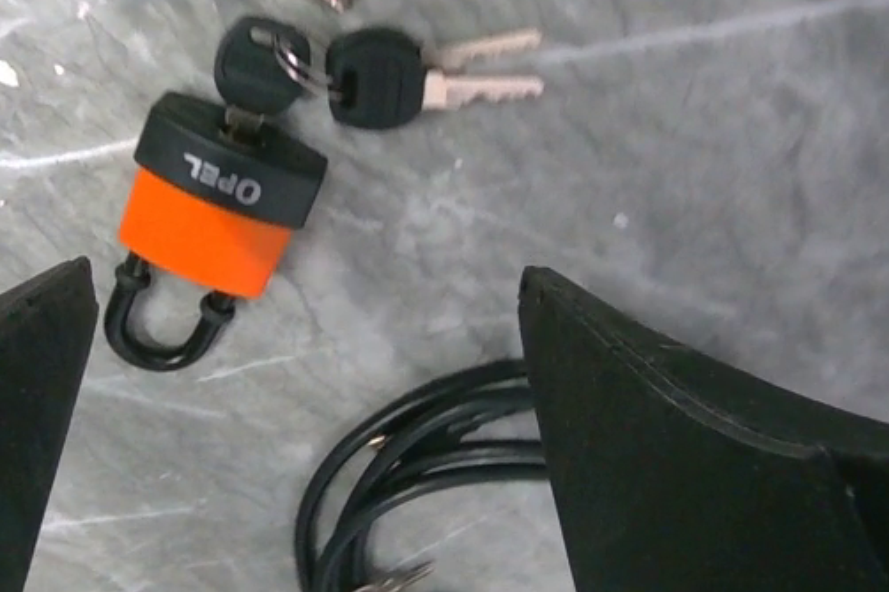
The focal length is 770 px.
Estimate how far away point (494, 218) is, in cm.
21.4
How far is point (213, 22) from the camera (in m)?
0.20
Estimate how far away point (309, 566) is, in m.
0.26
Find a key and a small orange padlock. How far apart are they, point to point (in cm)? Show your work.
Key: at (394, 78), depth: about 18.6 cm
Small orange padlock: at (227, 185), depth: about 18.7 cm
Gap in the image plane: about 4.8 cm
Depth gap = 18.7 - 18.6 = 0.1 cm
Straight-line distance = sqrt(gap in the image plane^2 + depth gap^2) = sqrt(4.8^2 + 0.1^2) = 4.8 cm
